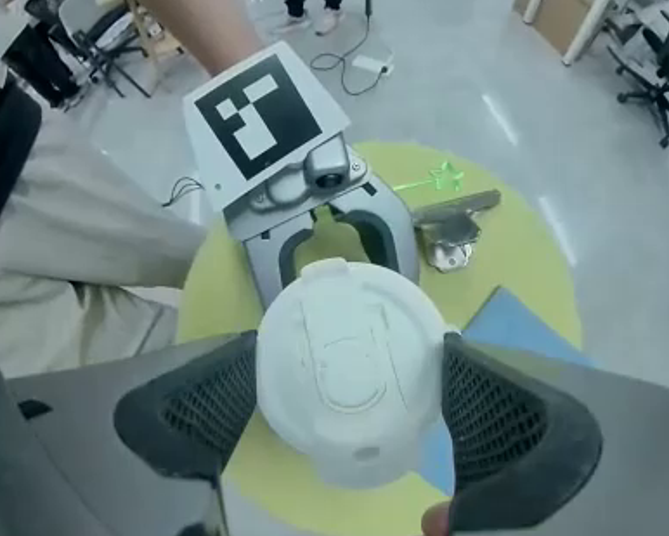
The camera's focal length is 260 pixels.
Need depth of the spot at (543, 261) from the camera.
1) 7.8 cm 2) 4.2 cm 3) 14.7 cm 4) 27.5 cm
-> 4
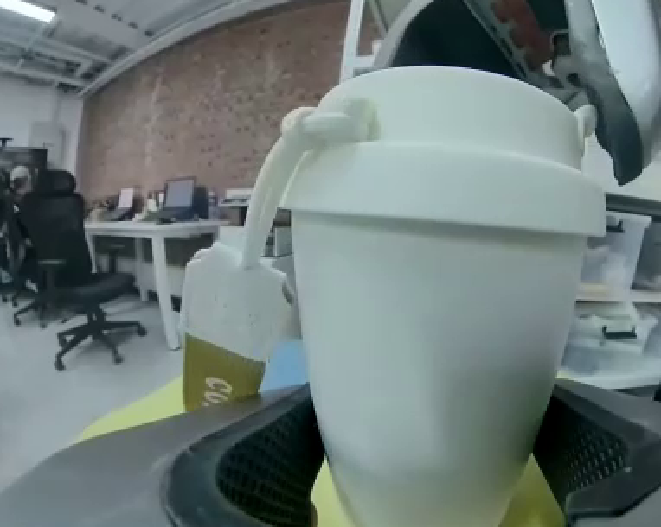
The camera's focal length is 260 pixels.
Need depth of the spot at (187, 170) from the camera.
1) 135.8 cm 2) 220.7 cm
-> 2
